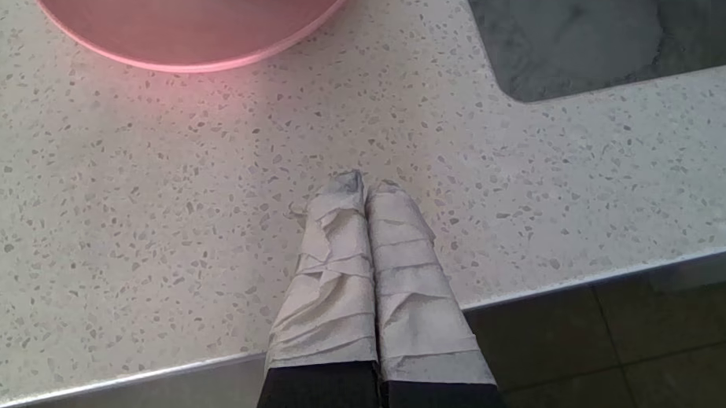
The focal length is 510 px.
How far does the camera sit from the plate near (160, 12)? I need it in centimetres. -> 29.0 cm
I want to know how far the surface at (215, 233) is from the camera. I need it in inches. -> 10.3 in
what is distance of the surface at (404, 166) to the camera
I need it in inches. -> 11.1 in
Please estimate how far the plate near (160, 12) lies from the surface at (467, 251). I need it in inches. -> 8.7 in
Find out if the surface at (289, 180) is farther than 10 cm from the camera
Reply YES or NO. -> YES
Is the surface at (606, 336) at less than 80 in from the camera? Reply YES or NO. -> YES
